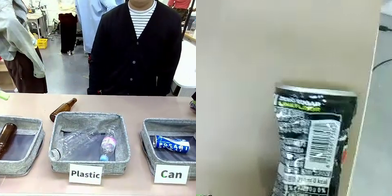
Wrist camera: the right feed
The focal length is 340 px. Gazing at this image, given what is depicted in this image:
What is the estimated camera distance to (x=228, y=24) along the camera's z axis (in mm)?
220

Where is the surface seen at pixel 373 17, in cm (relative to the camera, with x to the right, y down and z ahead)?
(5.8, -5.8, 23.5)

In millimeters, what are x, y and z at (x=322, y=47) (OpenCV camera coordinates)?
(19, -35, 230)

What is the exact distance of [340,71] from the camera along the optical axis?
231 mm

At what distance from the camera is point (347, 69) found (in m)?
0.23

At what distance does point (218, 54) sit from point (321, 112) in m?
0.09

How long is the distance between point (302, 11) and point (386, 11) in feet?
3.17

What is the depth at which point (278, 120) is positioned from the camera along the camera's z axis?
18.5 centimetres

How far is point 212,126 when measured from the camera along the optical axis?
220 mm

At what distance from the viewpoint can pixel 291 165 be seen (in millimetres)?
187

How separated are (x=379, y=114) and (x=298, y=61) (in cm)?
94.1

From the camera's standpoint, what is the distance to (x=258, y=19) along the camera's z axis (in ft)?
0.73

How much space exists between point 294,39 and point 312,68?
0.02 metres

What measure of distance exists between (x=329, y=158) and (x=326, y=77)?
65 mm

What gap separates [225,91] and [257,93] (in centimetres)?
2.1

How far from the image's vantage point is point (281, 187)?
19.1 centimetres

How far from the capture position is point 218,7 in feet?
0.72

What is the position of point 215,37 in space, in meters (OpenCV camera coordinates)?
(-0.053, -0.040, 0.219)
